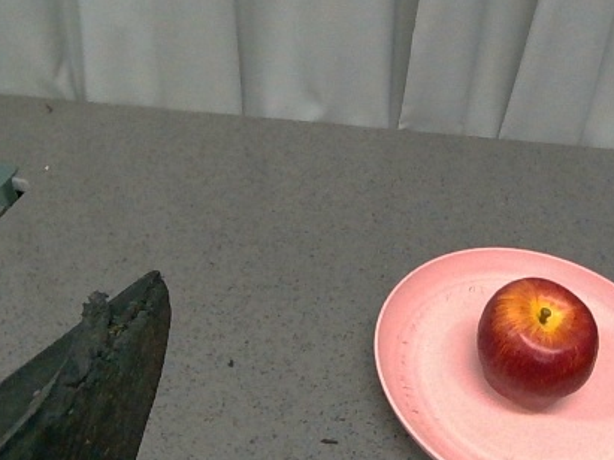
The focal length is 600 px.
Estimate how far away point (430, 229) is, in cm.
58.9
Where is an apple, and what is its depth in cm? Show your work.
Location: (535, 326)
Edge pixels: (516, 404), (557, 282)
Span in pixels = √((557 − 516)² + (404 − 282)²) = 129 px
True span ≈ 8.7 cm
Depth = focal length × true span ÷ span in pixels = 600 × 8.7 ÷ 129 = 40.5 cm
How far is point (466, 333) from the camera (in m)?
0.47
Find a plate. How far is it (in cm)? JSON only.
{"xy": [605, 451], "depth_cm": 38.9}
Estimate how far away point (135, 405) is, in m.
0.09
